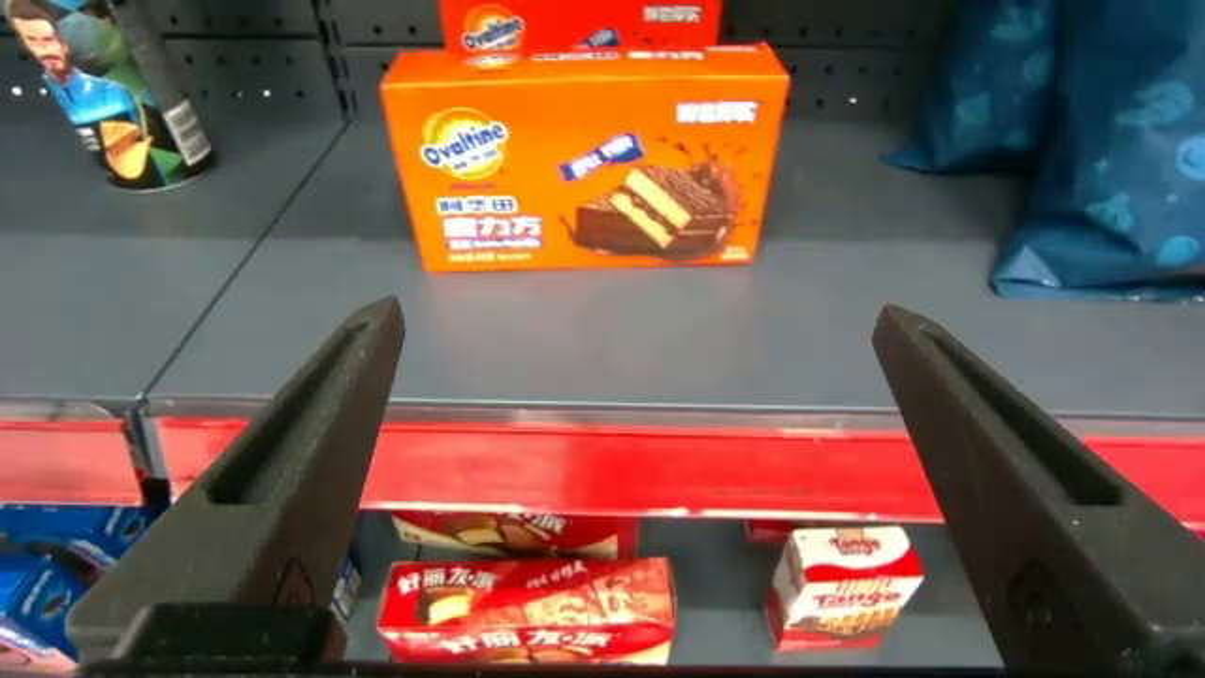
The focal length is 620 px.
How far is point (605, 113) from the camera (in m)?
0.27
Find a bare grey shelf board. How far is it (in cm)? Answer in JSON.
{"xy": [119, 260], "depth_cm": 33.6}
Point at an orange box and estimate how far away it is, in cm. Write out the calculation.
Pixel: (584, 159)
Edge pixels: (397, 162), (774, 154)
Apparent size = √((774 - 397)² + (162 - 154)²) = 377 px
Real size ≈ 17.4 cm
Depth = focal length · real size / apparent size = 620 · 17.4 / 377 = 28.6 cm
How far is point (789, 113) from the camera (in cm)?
47.2
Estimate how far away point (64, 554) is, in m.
0.54
